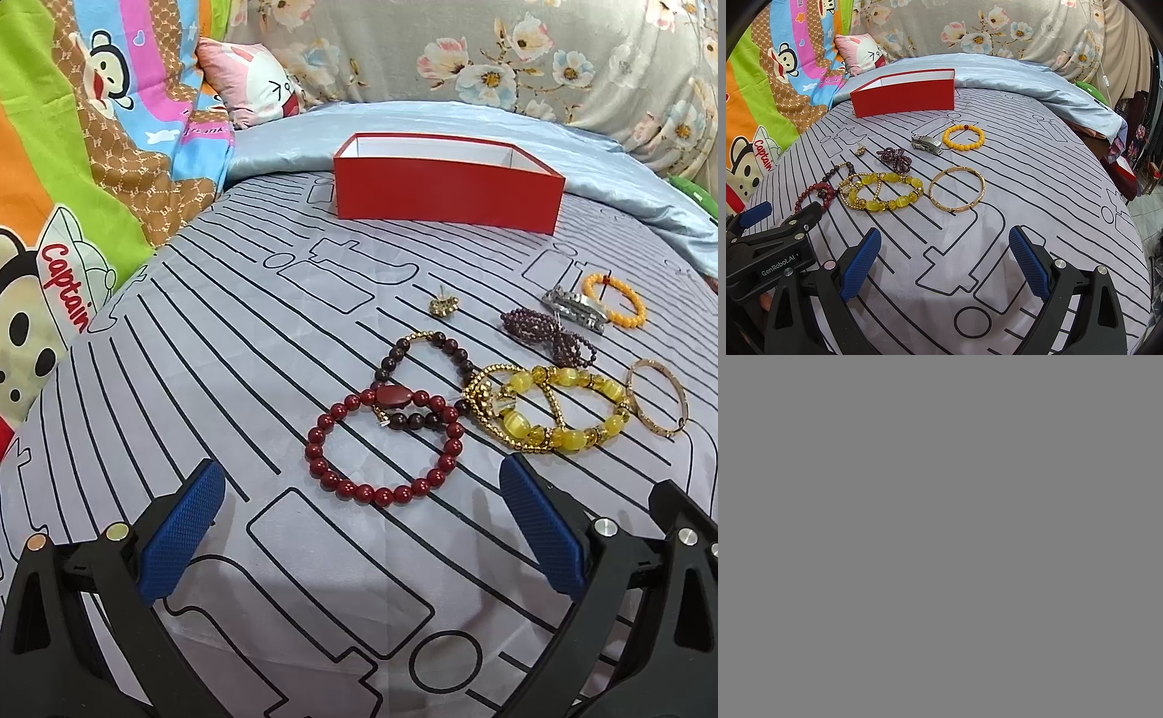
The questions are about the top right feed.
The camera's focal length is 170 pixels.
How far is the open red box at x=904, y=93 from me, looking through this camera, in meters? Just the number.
0.294
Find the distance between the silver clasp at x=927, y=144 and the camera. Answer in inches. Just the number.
8.4
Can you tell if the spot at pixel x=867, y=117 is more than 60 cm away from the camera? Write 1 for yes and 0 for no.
0
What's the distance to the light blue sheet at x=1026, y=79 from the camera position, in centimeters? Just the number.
51.0
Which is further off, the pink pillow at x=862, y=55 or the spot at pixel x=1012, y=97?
pink pillow at x=862, y=55
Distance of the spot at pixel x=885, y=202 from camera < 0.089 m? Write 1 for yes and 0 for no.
0
